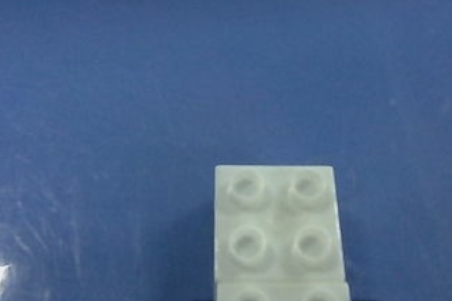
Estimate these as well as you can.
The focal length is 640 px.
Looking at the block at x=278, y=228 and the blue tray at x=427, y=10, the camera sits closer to the block.
